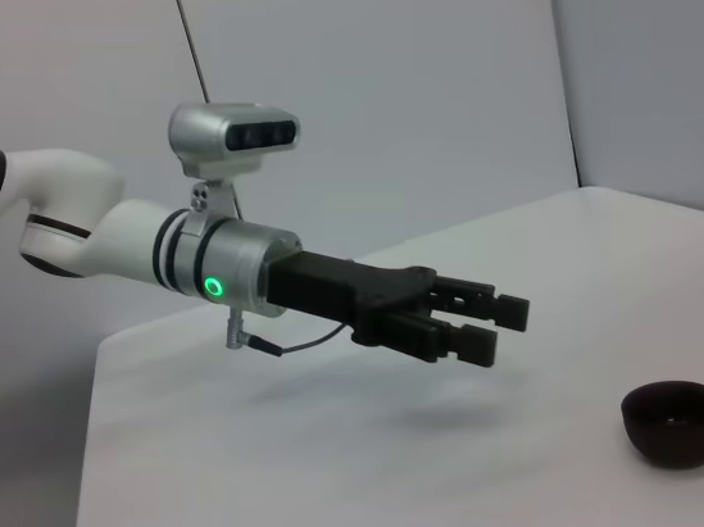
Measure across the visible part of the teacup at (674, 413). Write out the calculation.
Real span ≈ 4.9 cm
Opposite edges: (674, 381), (674, 469)
Apparent span = 469 - 381 = 88 px
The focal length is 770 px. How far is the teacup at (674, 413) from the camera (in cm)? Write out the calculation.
Distance = focal length * real span / apparent span = 770 * 4.9 / 88 = 42.9 cm
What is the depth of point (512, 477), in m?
0.431
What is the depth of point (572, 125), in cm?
91.1
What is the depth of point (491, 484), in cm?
43.0
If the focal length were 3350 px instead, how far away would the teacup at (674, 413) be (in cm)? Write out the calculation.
Distance = focal length * real span / apparent span = 3350 * 4.9 / 88 = 186.5 cm
